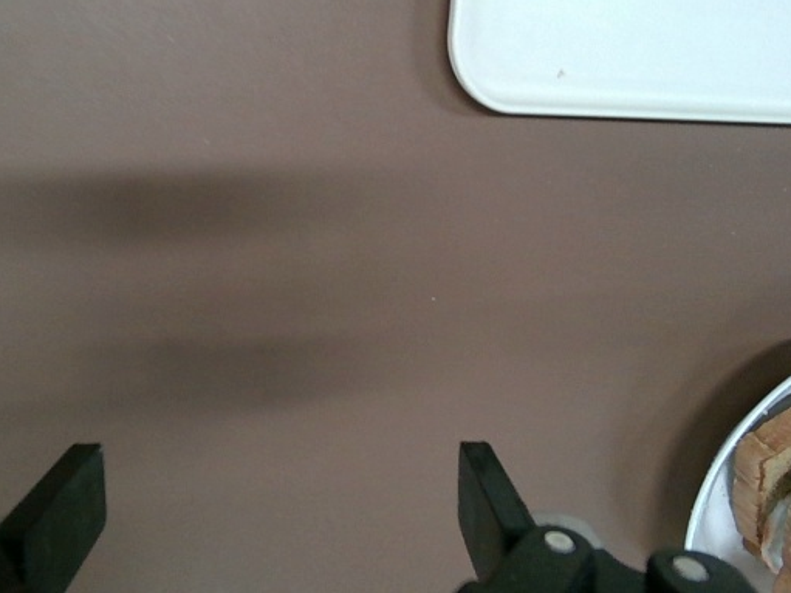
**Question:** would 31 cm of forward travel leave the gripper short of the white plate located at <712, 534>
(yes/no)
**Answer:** no

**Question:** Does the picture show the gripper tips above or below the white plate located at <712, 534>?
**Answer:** above

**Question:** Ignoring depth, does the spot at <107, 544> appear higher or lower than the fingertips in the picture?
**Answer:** lower

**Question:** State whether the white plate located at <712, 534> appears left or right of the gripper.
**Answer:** right

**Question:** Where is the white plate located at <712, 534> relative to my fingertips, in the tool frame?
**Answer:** right by 26.2 cm; down by 15.4 cm; forward by 20.6 cm

